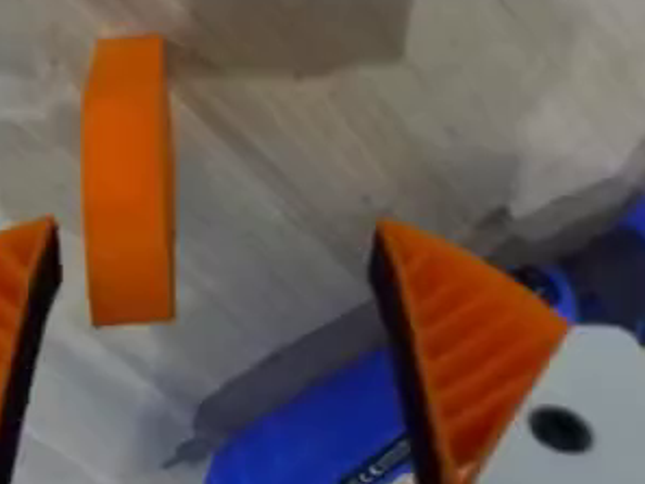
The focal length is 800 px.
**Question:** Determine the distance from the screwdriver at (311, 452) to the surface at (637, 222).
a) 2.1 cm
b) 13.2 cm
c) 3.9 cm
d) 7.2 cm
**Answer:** b)

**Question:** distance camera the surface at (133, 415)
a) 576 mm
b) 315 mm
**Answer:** b)

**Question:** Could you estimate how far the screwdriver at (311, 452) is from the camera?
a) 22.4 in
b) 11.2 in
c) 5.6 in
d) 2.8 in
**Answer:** b)

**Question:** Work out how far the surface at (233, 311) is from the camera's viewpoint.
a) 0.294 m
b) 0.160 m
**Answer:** a)

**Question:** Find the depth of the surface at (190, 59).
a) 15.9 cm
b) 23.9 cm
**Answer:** b)

